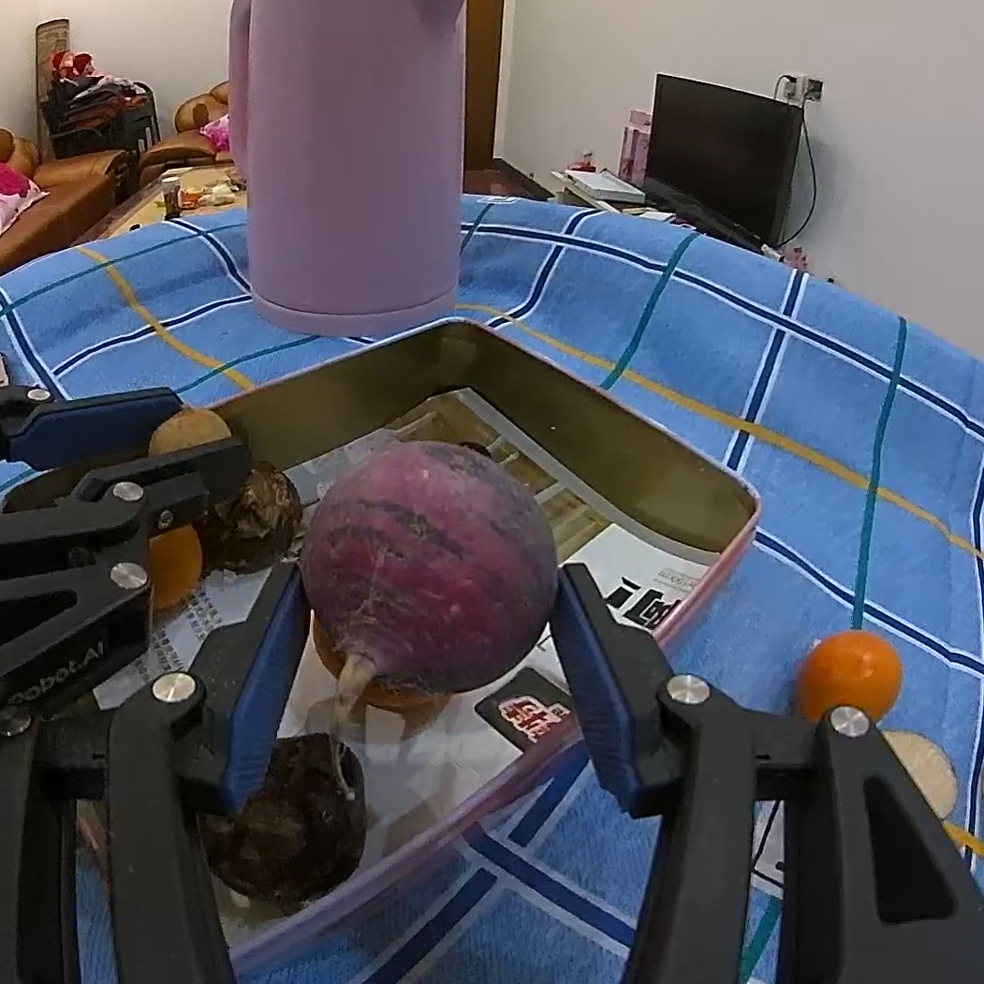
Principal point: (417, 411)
Report x, y, z in cm for the big purple-red radish, relative to the camera, with axes x right, y down, z forward.
Answer:
(0.0, 2.2, 9.4)
